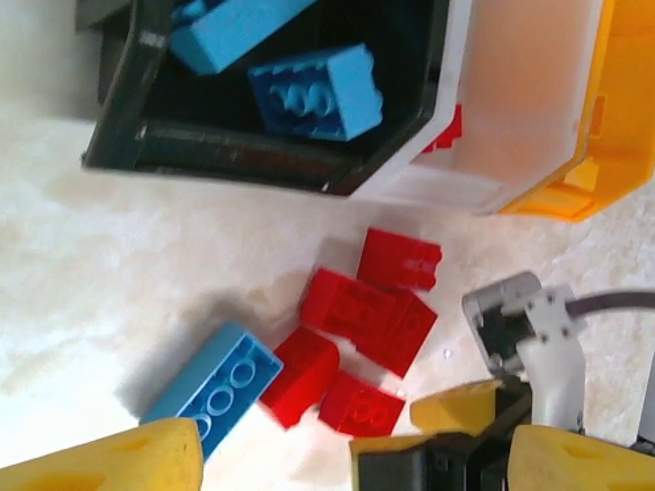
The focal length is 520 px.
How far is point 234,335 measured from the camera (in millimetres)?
249

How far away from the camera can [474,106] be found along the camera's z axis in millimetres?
333

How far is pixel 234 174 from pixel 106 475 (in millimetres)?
158

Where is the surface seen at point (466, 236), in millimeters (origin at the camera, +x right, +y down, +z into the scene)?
(101, -6, 371)

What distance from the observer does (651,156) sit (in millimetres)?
360

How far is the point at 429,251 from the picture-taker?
1.045 ft

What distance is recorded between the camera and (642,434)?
28.75 inches

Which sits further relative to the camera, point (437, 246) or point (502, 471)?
point (437, 246)

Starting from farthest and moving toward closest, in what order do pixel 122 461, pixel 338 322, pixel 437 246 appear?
1. pixel 437 246
2. pixel 338 322
3. pixel 122 461

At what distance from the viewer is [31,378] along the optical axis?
0.21m

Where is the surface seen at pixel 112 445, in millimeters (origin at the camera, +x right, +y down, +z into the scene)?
(-33, 31, 80)

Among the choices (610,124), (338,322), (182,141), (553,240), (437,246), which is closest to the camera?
(182,141)

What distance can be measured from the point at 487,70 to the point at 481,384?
19.5 centimetres

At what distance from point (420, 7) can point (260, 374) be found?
183 mm

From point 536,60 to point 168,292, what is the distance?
243 millimetres

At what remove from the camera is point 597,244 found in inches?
19.75

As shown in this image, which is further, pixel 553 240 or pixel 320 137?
pixel 553 240

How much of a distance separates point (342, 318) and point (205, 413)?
0.09 m

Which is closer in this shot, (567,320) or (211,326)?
(567,320)

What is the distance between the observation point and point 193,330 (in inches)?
10.03

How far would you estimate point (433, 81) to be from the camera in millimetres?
212

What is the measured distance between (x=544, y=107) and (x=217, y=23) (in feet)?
0.63

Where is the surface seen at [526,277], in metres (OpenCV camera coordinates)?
(0.089, 0.015, 0.228)
